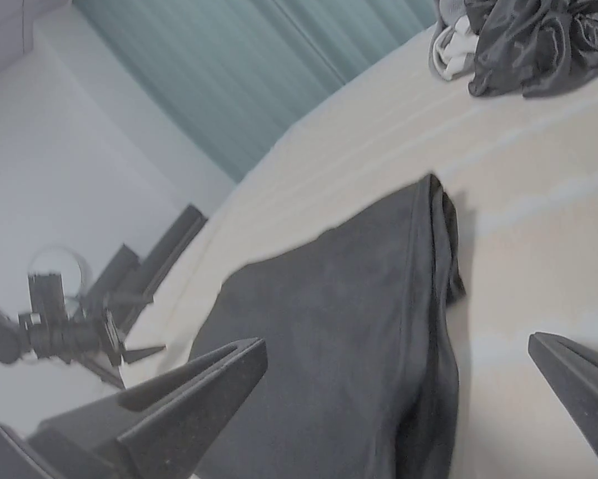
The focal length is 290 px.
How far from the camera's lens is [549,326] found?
0.289 feet

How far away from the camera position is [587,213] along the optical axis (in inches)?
3.62

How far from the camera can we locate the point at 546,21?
4.28 inches

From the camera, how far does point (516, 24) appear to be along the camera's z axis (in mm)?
129

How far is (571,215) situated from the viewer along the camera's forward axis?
100 millimetres

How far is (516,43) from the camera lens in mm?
134

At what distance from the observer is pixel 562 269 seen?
94mm
